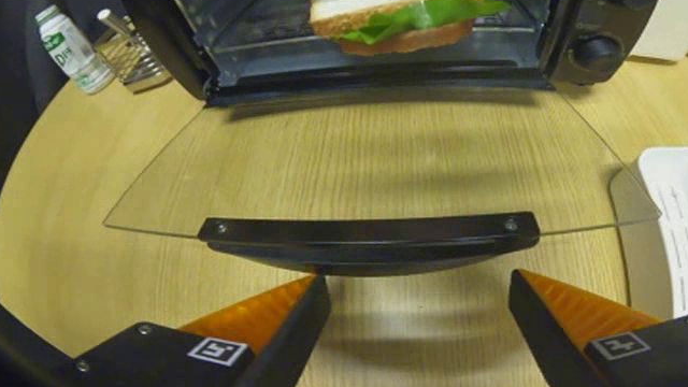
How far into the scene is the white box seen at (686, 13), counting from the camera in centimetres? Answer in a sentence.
The camera is separated from the white box seen at (686, 13) by 16.8 centimeters.
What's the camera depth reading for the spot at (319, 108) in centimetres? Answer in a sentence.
The image puts the spot at (319, 108) at a depth of 28.2 centimeters.
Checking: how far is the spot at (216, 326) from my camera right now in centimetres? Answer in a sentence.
In camera coordinates, the spot at (216, 326) has a depth of 10.9 centimeters.
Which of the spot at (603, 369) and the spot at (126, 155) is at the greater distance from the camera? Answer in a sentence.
Of the pair the spot at (603, 369) and the spot at (126, 155), the one farther out is the spot at (126, 155).
